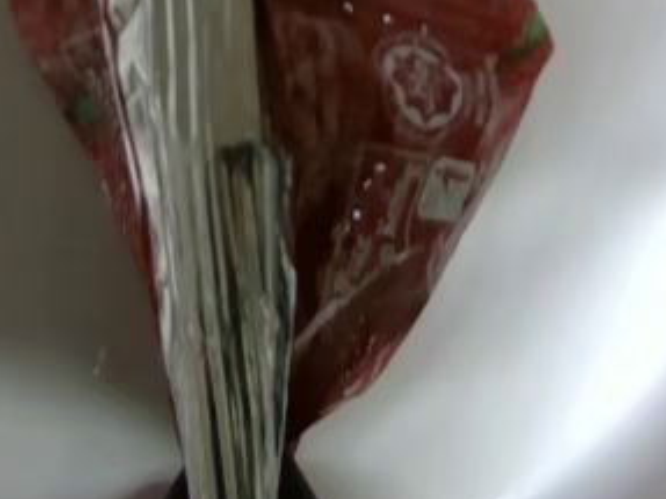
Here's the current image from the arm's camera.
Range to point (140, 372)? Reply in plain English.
Point (140, 372) sits about 9.8 cm away.
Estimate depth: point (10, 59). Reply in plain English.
Depth: 8.0 cm.
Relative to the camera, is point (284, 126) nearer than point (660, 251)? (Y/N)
Y
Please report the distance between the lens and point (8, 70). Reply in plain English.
Point (8, 70) sits about 8.0 cm away.
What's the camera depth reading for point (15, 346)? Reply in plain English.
I'd say 9.3 cm.
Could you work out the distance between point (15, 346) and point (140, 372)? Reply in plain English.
About 1.6 cm.
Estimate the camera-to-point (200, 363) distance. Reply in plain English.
Maybe 7.3 cm.
